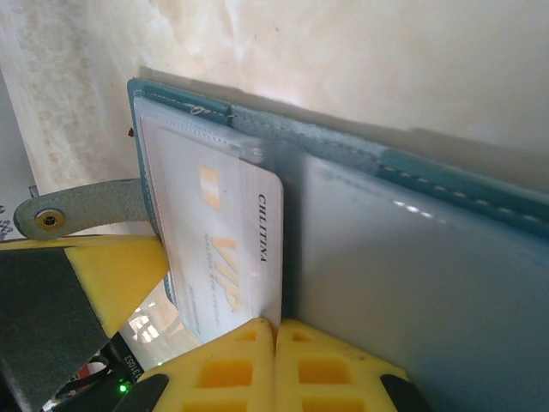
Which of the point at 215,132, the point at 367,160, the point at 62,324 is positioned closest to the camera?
the point at 367,160

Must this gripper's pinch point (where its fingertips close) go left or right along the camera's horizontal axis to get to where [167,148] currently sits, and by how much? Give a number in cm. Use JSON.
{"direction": "left", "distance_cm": 3.4}

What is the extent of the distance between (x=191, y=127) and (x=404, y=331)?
71 mm

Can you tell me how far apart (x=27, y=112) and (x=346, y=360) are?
0.344 metres

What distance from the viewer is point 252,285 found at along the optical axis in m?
0.092

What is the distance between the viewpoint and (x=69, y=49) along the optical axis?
16.7 centimetres

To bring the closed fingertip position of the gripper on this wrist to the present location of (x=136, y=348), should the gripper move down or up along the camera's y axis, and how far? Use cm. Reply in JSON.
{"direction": "down", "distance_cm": 8.3}

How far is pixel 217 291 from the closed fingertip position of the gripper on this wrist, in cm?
2.7

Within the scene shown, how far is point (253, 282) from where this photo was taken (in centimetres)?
9.1

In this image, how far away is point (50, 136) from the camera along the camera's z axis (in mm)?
263

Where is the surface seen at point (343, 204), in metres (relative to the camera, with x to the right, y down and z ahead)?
(0.013, -0.001, 0.066)

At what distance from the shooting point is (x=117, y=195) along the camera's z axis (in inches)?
5.60

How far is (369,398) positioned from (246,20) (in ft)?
0.265

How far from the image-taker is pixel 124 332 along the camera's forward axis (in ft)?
0.988

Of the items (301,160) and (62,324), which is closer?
(301,160)

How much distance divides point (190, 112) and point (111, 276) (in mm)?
69

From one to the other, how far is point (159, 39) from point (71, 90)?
112 millimetres

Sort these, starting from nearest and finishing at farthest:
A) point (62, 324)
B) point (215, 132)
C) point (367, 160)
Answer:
point (367, 160), point (215, 132), point (62, 324)

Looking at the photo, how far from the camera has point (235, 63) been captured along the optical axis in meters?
0.084

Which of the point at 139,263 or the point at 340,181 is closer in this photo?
the point at 340,181

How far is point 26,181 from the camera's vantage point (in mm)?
447

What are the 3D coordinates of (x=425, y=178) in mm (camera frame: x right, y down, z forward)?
(25, -5, 56)

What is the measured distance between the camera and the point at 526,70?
0.044m

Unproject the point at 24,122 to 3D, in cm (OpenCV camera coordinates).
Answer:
(-24.1, -8.4, 32.2)

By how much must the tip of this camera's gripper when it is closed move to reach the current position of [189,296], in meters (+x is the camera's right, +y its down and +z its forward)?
(-0.034, -0.001, 0.039)

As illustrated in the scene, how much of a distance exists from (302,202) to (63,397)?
12.18 inches

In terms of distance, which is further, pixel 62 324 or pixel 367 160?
pixel 62 324
